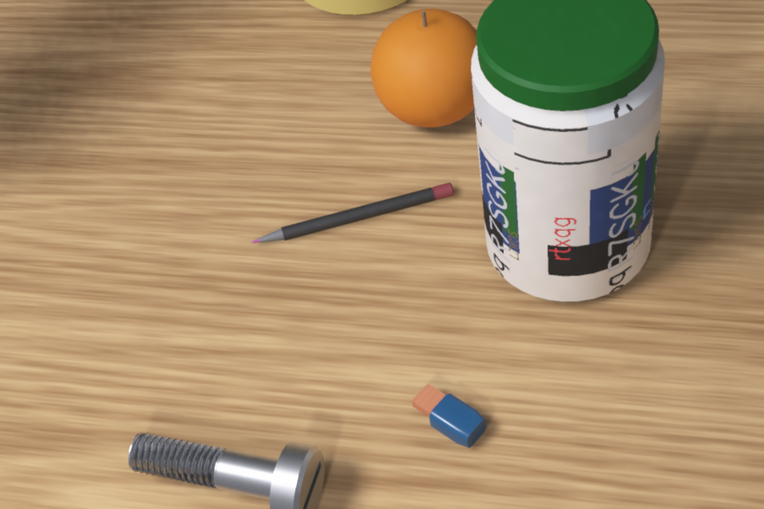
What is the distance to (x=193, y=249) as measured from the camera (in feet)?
2.27

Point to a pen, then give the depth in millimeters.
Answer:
(360,213), 685 millimeters

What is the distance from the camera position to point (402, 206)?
27.08 inches

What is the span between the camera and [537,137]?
1.778 ft

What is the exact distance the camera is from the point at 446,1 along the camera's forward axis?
806 mm

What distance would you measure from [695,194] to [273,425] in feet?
0.87

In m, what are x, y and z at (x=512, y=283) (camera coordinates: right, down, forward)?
(0.069, 0.015, 0.641)

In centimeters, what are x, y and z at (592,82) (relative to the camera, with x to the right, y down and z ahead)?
(9.1, -7.4, 52.0)

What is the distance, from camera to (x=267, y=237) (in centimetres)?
68.4

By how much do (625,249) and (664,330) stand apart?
1.89 inches

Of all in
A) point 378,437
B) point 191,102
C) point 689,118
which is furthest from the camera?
point 191,102

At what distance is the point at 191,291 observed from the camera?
67.3 centimetres

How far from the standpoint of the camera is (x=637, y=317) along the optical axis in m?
0.63

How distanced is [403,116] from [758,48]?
0.23 meters

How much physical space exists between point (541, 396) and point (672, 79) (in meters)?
0.24

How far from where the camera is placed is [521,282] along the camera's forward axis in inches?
24.91

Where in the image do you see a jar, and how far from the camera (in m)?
[568, 141], 0.539 m

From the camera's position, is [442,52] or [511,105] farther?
[442,52]

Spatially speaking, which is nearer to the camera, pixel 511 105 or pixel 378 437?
pixel 511 105
